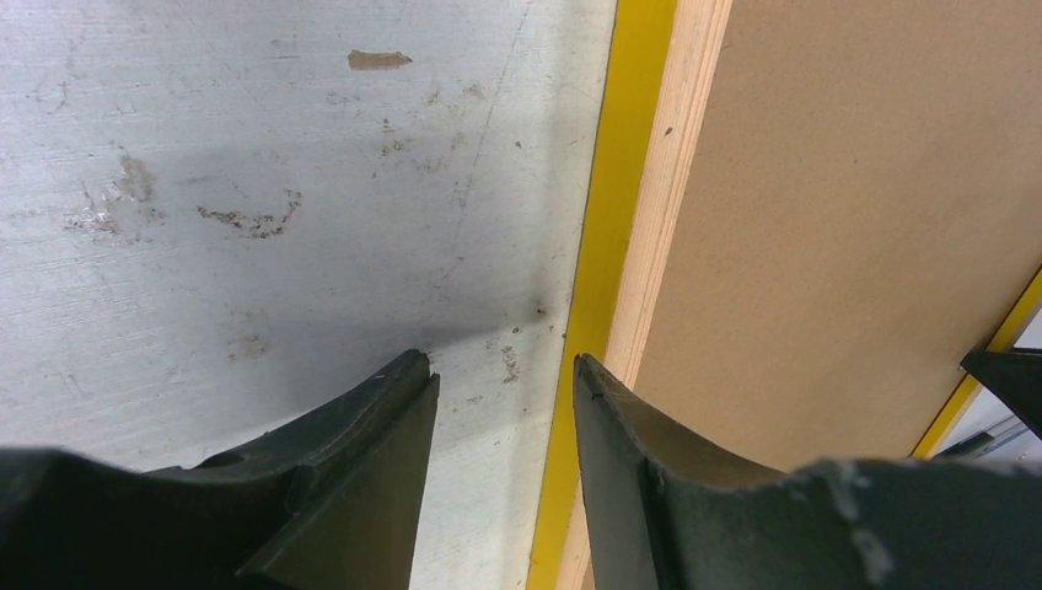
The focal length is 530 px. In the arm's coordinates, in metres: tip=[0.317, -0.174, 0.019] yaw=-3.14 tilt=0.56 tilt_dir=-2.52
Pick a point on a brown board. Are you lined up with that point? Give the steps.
Brown board: at (855, 252)
Going straight down, the gripper lands at: (483, 339)
Error right in the picture ≈ 0.166 m
Error up in the picture ≈ -0.006 m, after correcting for the viewing angle (in raw pixels, the point is above the landing spot)
Picture right, in the arm's axes = (cos(yaw), sin(yaw)) = (cos(-3.14), sin(-3.14)) = (-1.000, -0.002)
Picture up, in the arm's axes = (-sin(yaw), cos(yaw)) = (0.002, -1.000)
Move = error right × picture right + error up × picture up = 0.166 × (-1.000, -0.002) + (-0.006) × (0.002, -1.000) = (-0.166, 0.006) m
Goal = tip + move = (0.317, -0.174) + (-0.166, 0.006) = (0.151, -0.168) m
Distance to move = √((-0.166)² + 0.006²) = 0.166 m
Lined up (within 0.02 m)? 0.166 ≥ 0.02, so no
